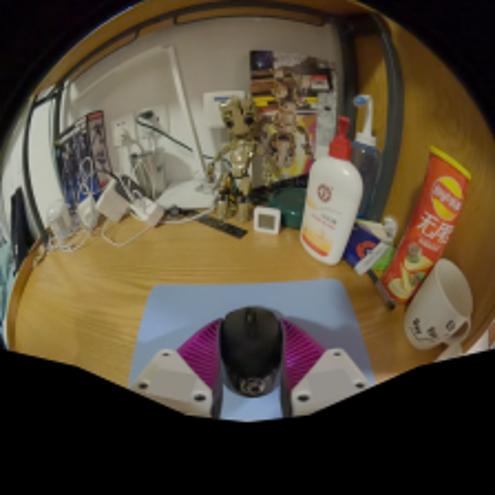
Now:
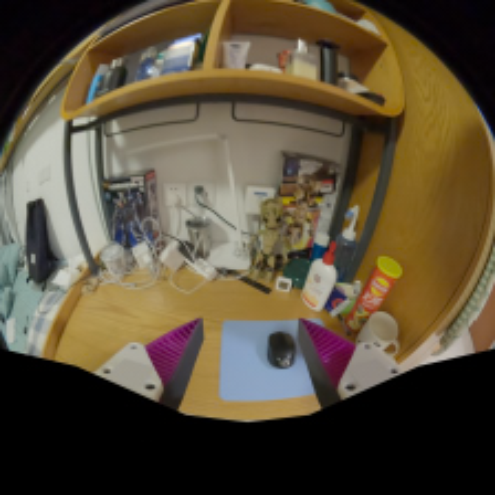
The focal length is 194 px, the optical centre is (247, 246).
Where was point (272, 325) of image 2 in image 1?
[242, 294]
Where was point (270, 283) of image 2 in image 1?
[246, 223]
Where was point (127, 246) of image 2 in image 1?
[75, 203]
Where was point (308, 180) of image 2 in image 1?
[289, 73]
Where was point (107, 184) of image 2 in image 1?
[57, 140]
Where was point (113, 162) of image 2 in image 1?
[68, 119]
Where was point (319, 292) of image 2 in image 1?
[331, 222]
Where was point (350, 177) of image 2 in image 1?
[350, 80]
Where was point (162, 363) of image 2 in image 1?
on the gripper
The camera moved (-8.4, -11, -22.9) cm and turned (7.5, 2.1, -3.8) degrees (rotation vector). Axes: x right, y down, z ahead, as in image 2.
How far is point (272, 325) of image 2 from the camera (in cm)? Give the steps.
Match in image 1: (242, 294)
Lens distortion: too large to triangulate
Estimated depth ≈ 45.6 cm
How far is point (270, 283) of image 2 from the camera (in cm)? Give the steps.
Match in image 1: (246, 223)
Lens distortion: small
Corrected for the turn = (246, 223) rotated by (-7.5, -2.1, 3.8) degrees = (240, 248)
Shift in y = 248 − 283 = -35 px
Pixels from centre = 248 − 246 = 2 px
Depth = (focal length × move down − pixels from centre × move ahead) / shift = (194 × (-11) − 2 × (-22.9)) / (-35) = (-2134 − (-45.8)) / (-35) = -2088.2 / (-35) = 59.7 cm
